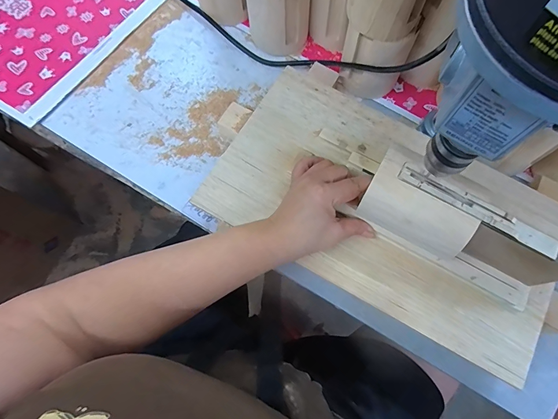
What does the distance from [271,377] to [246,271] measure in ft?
0.390

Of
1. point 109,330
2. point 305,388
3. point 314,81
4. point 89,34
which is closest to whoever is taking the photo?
point 109,330

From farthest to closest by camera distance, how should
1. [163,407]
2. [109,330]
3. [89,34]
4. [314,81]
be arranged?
[89,34] > [314,81] > [109,330] > [163,407]

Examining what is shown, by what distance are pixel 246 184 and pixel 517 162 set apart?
0.320 m

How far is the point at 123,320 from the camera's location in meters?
0.284

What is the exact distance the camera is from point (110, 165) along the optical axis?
0.446 m

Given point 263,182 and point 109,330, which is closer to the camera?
point 109,330

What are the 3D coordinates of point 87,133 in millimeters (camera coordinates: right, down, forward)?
(-232, -92, 454)

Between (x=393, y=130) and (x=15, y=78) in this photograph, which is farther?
(x=15, y=78)

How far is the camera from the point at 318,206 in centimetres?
31.6

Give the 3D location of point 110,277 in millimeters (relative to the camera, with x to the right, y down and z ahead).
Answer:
(-129, 53, 286)

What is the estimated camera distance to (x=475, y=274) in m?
0.342

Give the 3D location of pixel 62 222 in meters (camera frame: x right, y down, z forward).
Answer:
(-0.594, 0.036, 1.037)

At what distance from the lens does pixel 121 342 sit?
0.935ft

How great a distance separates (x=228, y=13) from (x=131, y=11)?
5.40 inches

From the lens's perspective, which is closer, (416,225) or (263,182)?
(416,225)

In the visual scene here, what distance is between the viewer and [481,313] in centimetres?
33.8

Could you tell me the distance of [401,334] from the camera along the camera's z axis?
0.361 m

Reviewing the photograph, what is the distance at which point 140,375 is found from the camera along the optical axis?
8.98 inches

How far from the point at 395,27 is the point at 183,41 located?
29.3 cm

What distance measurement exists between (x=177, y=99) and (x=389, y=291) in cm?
35.1

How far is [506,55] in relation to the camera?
0.119 metres

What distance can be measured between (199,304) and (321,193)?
5.76 inches
